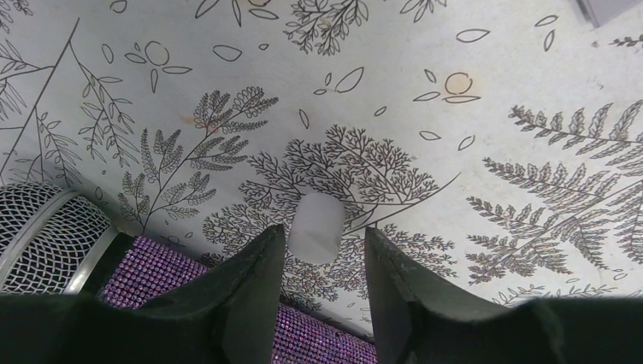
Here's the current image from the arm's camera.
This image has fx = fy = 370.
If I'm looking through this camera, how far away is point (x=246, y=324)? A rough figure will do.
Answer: 8 centimetres
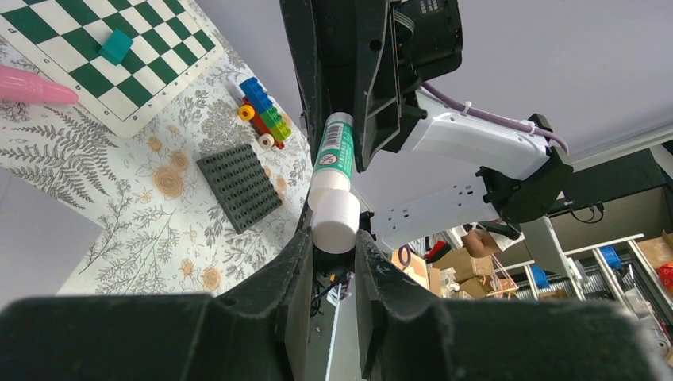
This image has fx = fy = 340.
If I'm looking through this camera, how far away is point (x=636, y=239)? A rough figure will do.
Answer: 356 centimetres
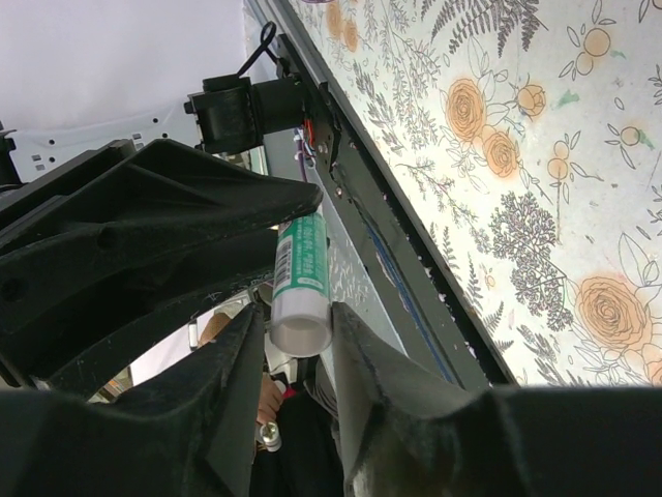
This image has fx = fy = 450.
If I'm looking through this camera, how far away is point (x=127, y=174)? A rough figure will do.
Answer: 17 centimetres
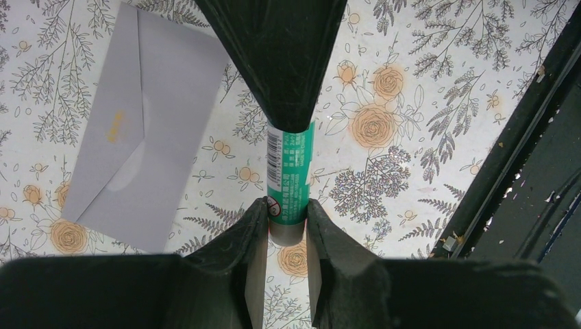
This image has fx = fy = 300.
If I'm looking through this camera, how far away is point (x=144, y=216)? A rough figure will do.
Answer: 30 centimetres
